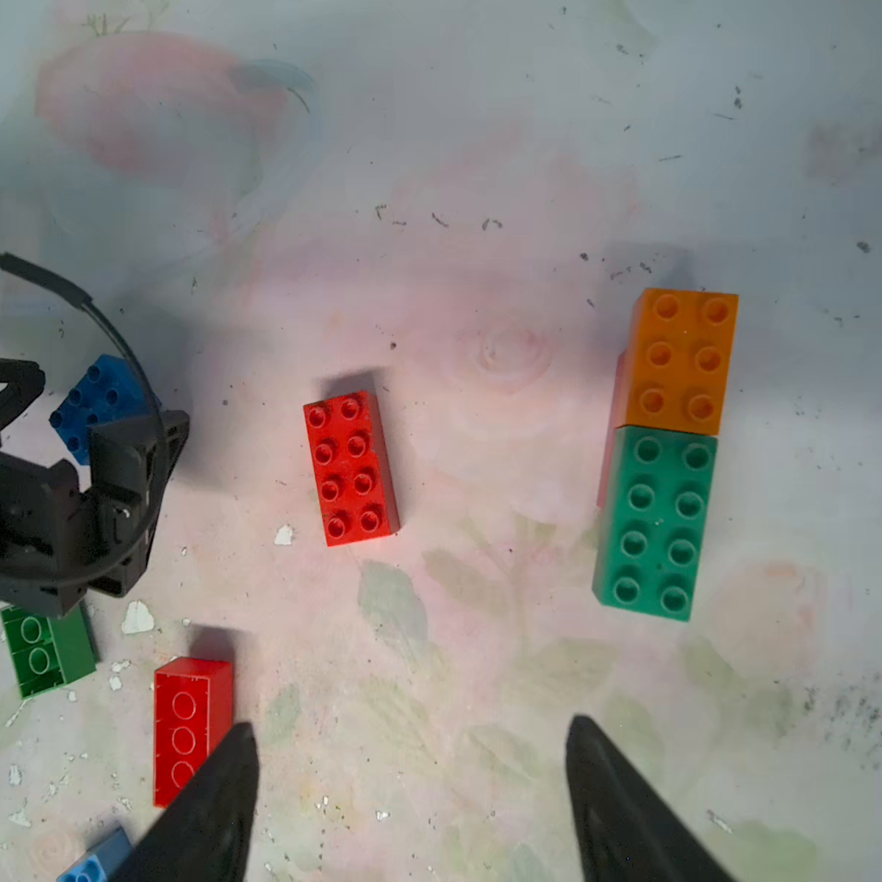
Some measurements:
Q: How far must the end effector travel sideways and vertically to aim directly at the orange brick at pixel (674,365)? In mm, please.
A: Right: 100 mm, up: 34 mm
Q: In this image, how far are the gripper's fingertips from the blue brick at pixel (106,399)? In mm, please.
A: Approx. 236 mm
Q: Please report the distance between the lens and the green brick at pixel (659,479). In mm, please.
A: Approx. 184 mm
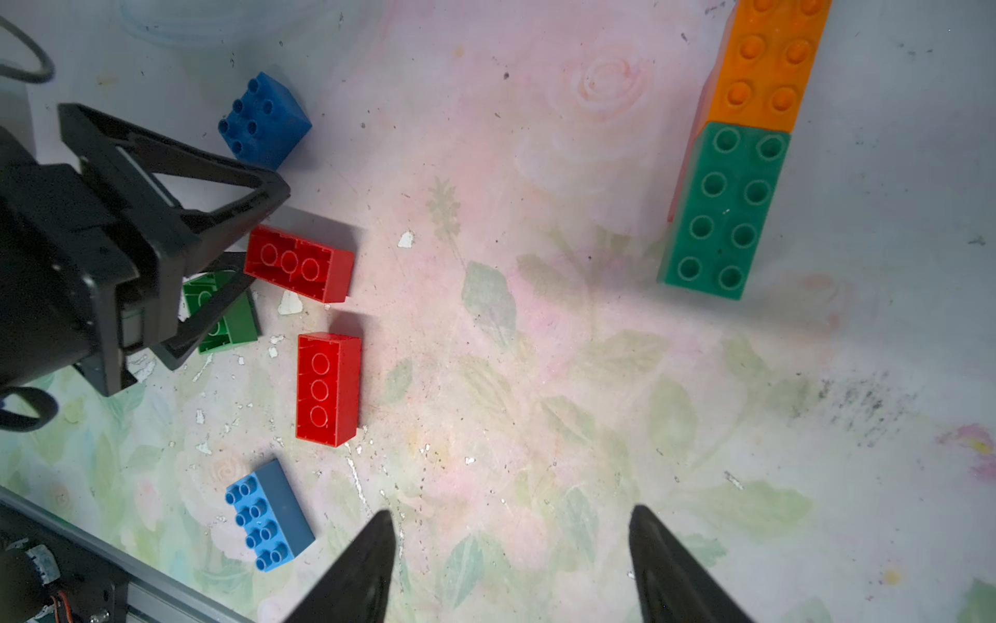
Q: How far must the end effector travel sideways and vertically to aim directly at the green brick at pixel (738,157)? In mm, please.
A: Right: 96 mm, up: 80 mm
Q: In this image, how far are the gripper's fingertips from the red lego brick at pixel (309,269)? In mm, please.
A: Approx. 193 mm
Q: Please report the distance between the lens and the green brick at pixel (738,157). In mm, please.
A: Approx. 145 mm
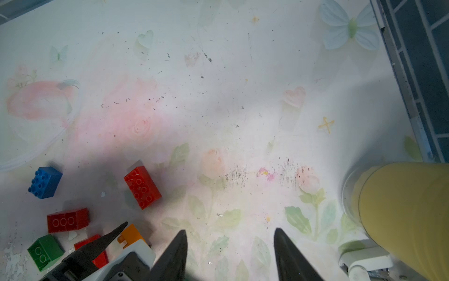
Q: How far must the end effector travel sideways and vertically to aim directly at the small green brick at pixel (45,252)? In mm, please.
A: Left: 336 mm, down: 206 mm
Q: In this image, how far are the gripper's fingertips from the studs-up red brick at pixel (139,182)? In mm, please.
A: Approx. 236 mm
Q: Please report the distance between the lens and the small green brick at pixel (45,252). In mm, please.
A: Approx. 291 mm
